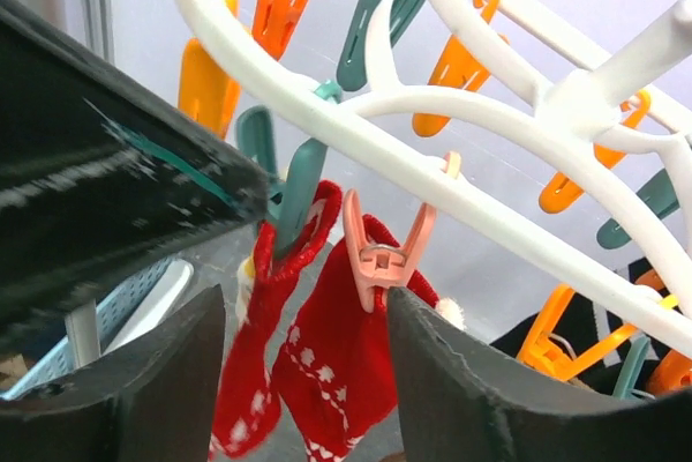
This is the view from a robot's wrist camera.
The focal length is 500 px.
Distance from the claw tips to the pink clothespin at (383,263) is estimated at 4.0 cm.
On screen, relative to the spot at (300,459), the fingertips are higher.
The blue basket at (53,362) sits 40.6 cm from the gripper's fingertips.
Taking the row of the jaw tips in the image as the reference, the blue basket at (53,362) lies below it.
